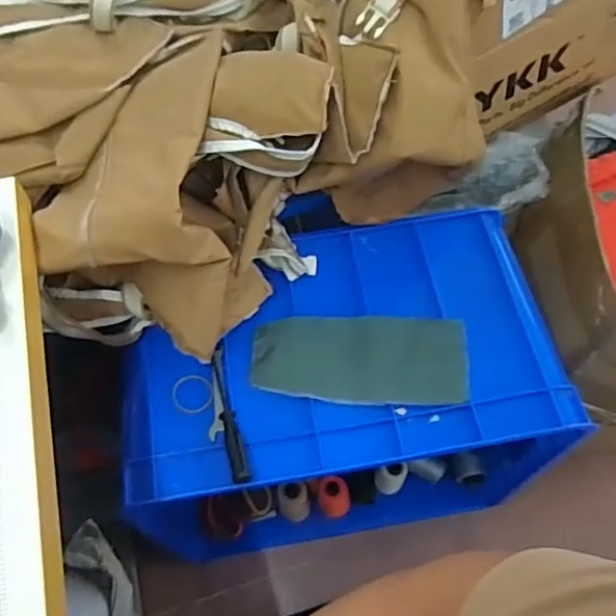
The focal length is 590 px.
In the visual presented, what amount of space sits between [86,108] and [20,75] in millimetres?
91

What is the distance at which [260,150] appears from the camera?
1.996 ft

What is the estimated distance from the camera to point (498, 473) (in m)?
1.06

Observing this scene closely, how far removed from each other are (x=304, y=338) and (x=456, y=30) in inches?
15.53

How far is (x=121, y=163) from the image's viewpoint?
0.62 m

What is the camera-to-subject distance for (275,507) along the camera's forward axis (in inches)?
42.55

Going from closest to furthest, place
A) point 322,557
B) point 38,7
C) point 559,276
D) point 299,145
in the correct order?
1. point 299,145
2. point 38,7
3. point 559,276
4. point 322,557

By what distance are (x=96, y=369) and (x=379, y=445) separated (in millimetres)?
601

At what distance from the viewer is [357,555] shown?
1.08m

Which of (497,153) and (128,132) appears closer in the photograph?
(128,132)

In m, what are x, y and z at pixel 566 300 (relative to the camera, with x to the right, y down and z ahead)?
(0.381, -0.010, 0.865)

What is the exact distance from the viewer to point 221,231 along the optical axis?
72.5 cm

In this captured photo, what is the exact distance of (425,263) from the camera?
0.84m

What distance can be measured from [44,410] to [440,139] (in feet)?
1.63

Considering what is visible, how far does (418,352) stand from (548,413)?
0.17 m

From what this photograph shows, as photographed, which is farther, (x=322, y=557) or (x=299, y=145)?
(x=322, y=557)

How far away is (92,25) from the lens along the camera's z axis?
671 millimetres

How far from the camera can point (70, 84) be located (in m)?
0.66

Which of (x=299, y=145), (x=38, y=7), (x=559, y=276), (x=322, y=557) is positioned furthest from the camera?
(x=322, y=557)

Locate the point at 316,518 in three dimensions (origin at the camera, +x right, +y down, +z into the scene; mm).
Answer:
(16, 395, 1093)

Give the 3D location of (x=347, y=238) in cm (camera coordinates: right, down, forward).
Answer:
(5.7, -10.0, 85.3)

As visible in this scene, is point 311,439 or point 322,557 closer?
point 311,439

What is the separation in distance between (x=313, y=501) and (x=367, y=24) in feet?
2.58
